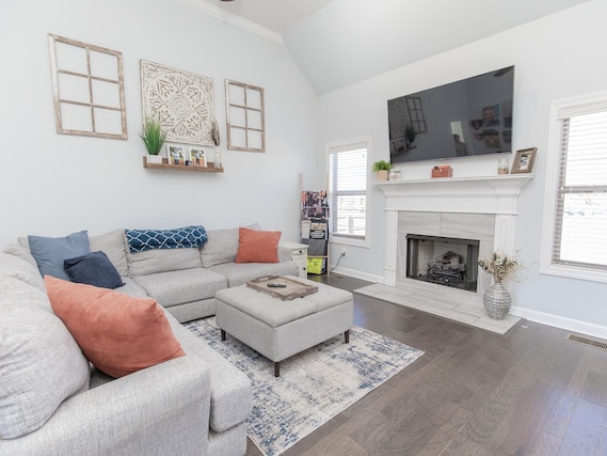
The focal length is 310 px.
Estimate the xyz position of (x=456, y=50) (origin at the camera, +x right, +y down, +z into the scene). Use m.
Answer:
(1.74, -2.02, 3.52)

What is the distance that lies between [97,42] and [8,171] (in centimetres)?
152

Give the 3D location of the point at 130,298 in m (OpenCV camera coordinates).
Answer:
(-0.67, 0.27, 1.22)

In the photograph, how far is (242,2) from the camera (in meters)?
3.77

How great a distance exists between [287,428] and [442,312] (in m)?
2.26

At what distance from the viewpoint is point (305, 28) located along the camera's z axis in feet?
13.9

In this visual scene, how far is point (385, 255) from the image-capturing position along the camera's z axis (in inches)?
172

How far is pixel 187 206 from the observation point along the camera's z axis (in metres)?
3.90

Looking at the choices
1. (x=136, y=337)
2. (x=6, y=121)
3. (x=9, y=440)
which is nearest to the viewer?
(x=9, y=440)

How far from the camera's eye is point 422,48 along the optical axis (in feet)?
12.1

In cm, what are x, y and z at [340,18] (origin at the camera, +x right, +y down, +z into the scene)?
(47, -261, 388)

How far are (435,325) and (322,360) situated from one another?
1.32 metres

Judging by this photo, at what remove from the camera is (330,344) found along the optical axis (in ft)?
8.60

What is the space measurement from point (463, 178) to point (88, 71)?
401 cm

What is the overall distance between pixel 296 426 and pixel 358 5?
422 cm

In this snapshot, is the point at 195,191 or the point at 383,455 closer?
the point at 383,455

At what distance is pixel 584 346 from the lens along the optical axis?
8.38ft

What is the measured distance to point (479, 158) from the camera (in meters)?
3.41

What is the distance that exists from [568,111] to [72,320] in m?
3.89

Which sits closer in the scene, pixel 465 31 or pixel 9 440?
pixel 9 440

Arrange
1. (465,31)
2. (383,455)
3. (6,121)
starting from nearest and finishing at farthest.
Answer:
(383,455)
(6,121)
(465,31)

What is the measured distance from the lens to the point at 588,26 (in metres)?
2.64

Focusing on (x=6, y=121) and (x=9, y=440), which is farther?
(x=6, y=121)
